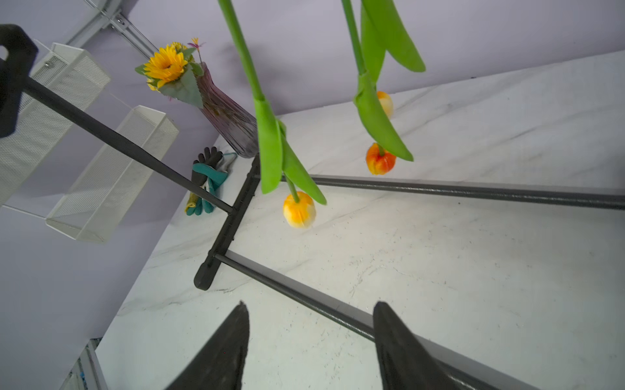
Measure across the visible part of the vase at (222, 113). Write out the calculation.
Physical size ≈ 7.4 cm
Edge pixels: (211, 123), (235, 102)
Size in the image = √((235 - 211)² + (123 - 102)²) = 32 px
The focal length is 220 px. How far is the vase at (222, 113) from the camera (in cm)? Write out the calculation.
Distance = focal length · physical size / size in the image = 220 · 7.4 / 32 = 50.9 cm
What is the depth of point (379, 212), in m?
0.336
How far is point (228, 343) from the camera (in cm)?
7.4
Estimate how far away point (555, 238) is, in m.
0.224
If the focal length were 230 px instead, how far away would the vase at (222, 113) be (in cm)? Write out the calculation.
Distance = focal length · physical size / size in the image = 230 · 7.4 / 32 = 53.2 cm
